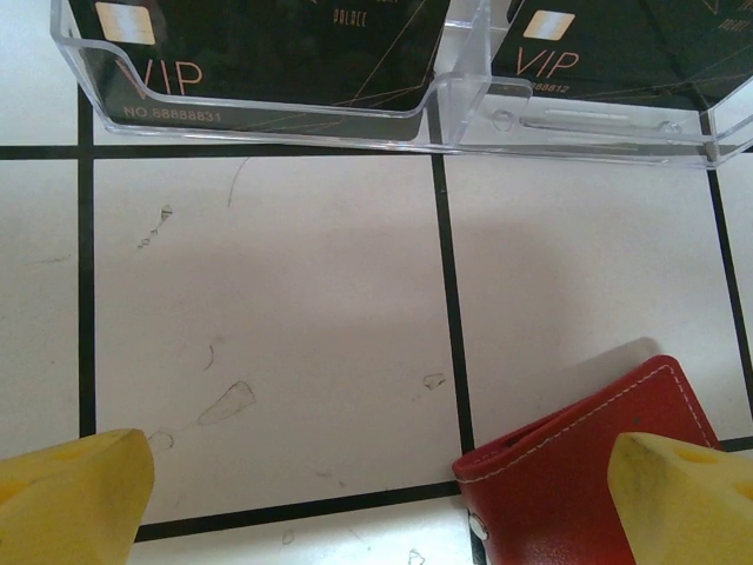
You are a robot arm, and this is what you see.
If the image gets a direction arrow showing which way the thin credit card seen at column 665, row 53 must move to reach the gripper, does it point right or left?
left
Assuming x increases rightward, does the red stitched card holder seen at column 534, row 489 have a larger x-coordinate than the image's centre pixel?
yes
